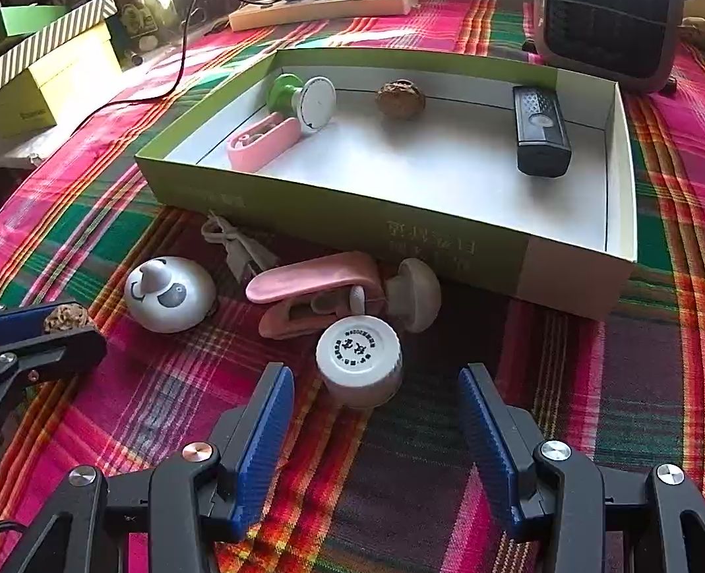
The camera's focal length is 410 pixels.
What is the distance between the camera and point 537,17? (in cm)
I'd estimate 23.8 cm.
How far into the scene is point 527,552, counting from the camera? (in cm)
Point 527,552 sits about 9.3 cm away.
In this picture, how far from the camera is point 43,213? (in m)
It's 0.262 m away.
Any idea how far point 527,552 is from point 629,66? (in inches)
12.0 in
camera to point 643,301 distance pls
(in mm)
About 135 mm from the camera.
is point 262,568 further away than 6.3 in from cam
No
